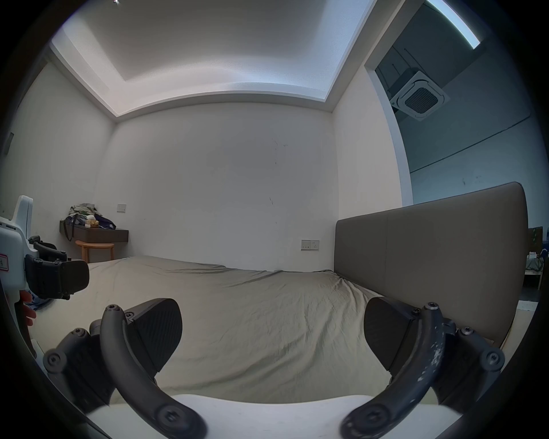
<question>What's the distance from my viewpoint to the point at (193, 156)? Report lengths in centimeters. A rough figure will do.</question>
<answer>Close to 150 centimeters.</answer>
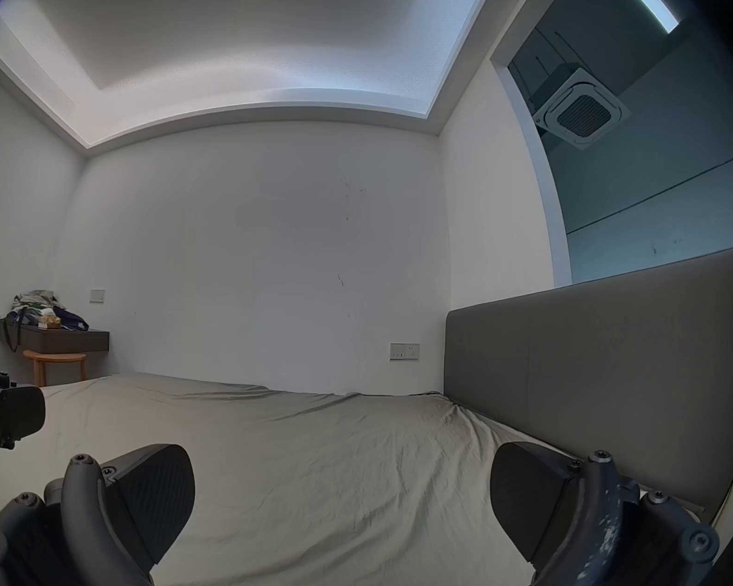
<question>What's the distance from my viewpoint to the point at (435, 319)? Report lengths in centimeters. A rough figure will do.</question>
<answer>Close to 157 centimeters.</answer>
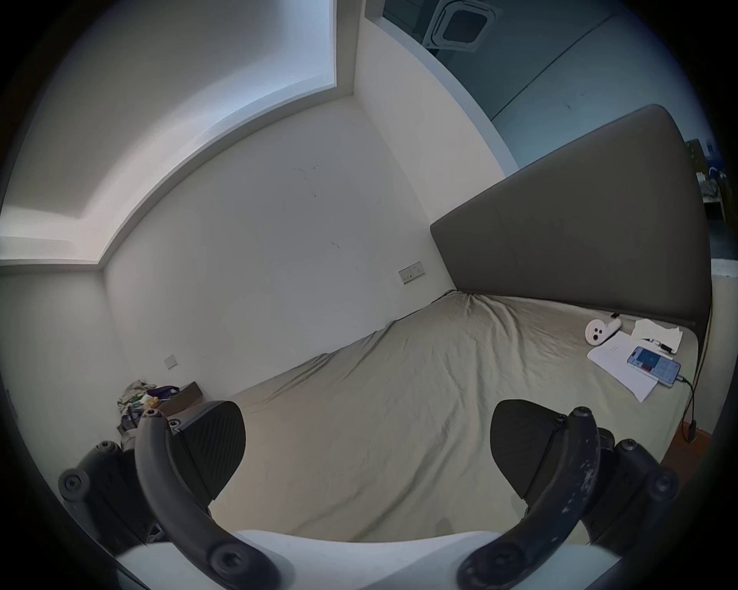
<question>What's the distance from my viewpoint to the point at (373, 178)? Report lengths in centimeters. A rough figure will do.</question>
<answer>Close to 143 centimeters.</answer>
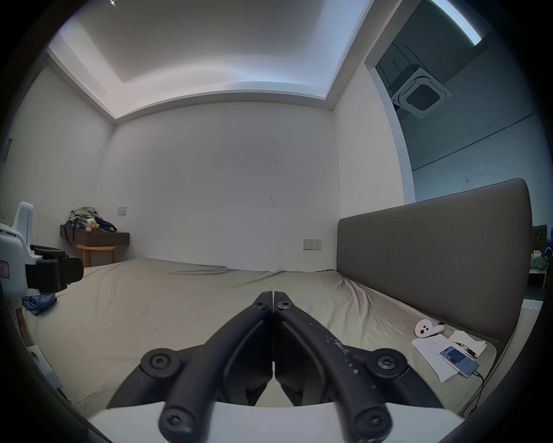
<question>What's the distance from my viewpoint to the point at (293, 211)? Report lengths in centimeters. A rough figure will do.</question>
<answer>Close to 153 centimeters.</answer>
